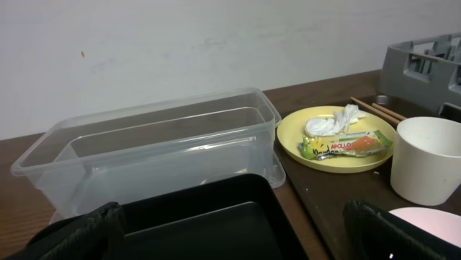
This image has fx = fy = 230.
- To measure how far the cup located at (426, 161) is from the gripper, holding the tape's zero end at the gripper, which way would the tape run as seen from the camera, right or left?
= right
- Would turning the camera left swing it toward or away from the yellow plate located at (344, 165)?
= away from
